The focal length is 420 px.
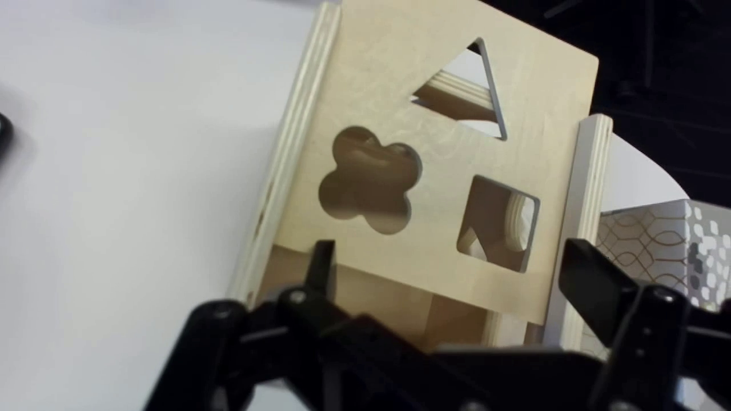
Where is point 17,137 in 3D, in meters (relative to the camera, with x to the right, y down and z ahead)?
(-0.199, -0.039, 0.238)

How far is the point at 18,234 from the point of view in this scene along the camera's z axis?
23.1cm

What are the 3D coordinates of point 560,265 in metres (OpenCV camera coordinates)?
(0.075, 0.023, 0.163)

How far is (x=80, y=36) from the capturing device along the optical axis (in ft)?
0.832

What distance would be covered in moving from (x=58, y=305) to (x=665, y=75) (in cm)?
173.5

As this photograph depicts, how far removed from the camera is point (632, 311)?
0.347ft

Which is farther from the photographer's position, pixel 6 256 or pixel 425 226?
pixel 6 256

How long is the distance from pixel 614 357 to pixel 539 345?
0.092 meters

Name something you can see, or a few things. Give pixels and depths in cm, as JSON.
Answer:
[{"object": "light-wood box", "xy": [288, 149], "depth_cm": 14.8}, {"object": "lid", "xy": [440, 154], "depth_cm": 16.7}]

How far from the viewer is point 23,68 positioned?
243 millimetres

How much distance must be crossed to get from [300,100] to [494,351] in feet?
0.339

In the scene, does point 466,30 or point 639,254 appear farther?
point 639,254

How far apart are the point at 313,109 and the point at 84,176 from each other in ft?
0.570

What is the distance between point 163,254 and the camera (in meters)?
0.252

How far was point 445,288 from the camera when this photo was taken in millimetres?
165

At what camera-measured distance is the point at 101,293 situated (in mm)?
240

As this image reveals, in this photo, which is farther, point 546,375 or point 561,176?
point 561,176

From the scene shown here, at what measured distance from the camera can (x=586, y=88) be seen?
0.612 feet
